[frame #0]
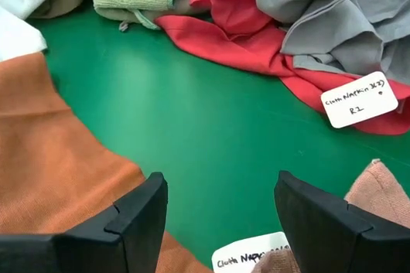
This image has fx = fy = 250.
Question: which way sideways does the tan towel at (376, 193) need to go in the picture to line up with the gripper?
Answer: left

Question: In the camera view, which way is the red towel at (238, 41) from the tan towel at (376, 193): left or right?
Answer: left

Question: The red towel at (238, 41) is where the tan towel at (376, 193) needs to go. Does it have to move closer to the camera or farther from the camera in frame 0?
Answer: farther

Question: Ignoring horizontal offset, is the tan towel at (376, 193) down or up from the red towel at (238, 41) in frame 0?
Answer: down

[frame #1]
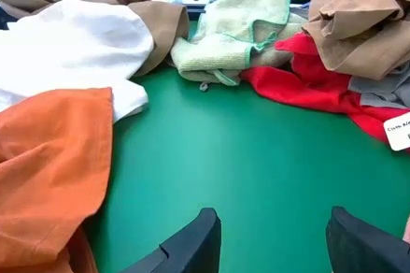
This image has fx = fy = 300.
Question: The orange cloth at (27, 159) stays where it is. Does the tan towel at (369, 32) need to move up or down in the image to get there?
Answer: down

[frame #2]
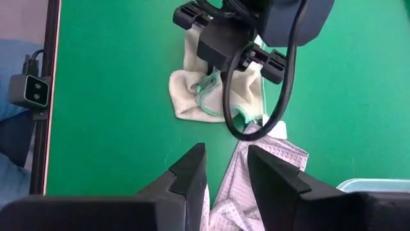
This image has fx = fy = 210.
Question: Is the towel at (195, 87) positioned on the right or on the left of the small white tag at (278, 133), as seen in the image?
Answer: left

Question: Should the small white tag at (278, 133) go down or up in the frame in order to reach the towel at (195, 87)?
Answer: up

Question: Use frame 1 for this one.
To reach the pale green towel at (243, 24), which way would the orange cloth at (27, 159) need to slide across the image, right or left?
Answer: right

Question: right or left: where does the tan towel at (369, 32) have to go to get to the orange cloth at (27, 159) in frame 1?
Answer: left

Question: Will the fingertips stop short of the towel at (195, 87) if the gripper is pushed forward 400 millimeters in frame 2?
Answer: no

